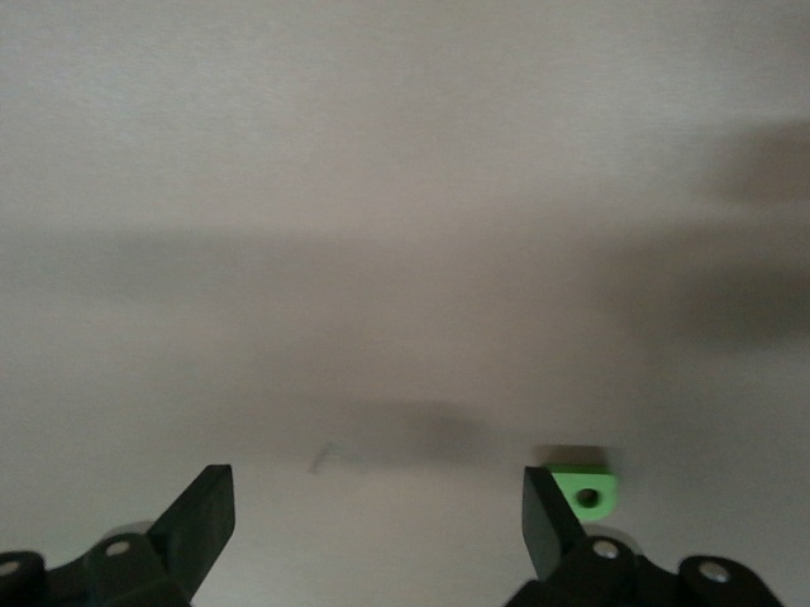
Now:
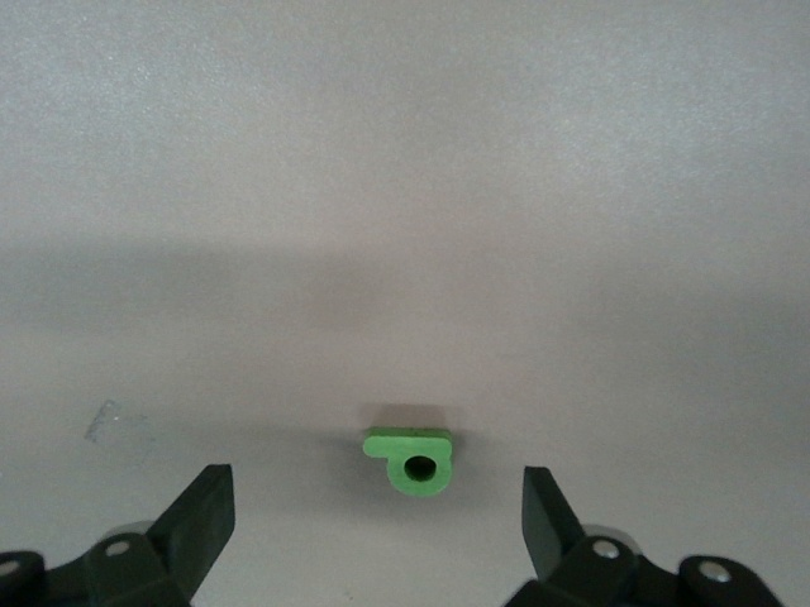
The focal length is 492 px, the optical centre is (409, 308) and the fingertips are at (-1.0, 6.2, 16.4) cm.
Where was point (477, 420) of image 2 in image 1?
[635, 459]
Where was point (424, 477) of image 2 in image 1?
[591, 505]
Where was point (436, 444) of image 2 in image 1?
[602, 479]
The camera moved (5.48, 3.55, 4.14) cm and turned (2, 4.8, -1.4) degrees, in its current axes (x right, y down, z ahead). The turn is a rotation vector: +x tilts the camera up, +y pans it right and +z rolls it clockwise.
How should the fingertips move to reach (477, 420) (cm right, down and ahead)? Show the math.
Match in image 1: (635, 459)
Lens distortion: small
Without the rotation = (635, 459) rotated by (-2, -4.8, 1.4) degrees = (585, 477)
Disparity in x = 585 - 477 = 108 px
Pixels from centre = 585 - 409 = 176 px
Depth = (focal length · move right - pixels from centre · move ahead) / disparity = (492 · 5.48 - 176 · 4.14) / 108 = (2696.16 - 728.64) / 108 = 1967.52 / 108 = 18.2 cm
Right of the camera = (x - centre x) · depth / focal length = (477 - 409) · 18.2 / 492 = 2.5 cm
Down from the camera = (y - centre y) · depth / focal length = (420 - 308) · 18.2 / 492 = 4.1 cm
From the fingertips = (right, down, depth) - fingertips = (2.5, 4.1, 18.2) - (-1.0, 6.2, 16.4) = (3.5, -2.1, 1.8) cm
Between the fingers? no
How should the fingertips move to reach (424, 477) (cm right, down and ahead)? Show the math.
Match in image 1: (591, 505)
Lens distortion: small
Without the rotation = (591, 505) rotated by (-2, -4.8, 1.4) degrees = (543, 524)
Disparity in x = 543 - 424 = 119 px
Pixels from centre = 543 - 409 = 134 px
Depth = (focal length · move right - pixels from centre · move ahead) / disparity = (492 · 5.48 - 134 · 4.14) / 119 = (2696.16 - 554.76) / 119 = 2141.4 / 119 = 18.0 cm
Right of the camera = (x - centre x) · depth / focal length = (424 - 409) · 18.0 / 492 = 0.5 cm
Down from the camera = (y - centre y) · depth / focal length = (477 - 308) · 18.0 / 492 = 6.2 cm
From the fingertips = (right, down, depth) - fingertips = (0.5, 6.2, 18.0) - (-1.0, 6.2, 16.4) = (1.5, 0.0, 1.6) cm
Between the fingers? no
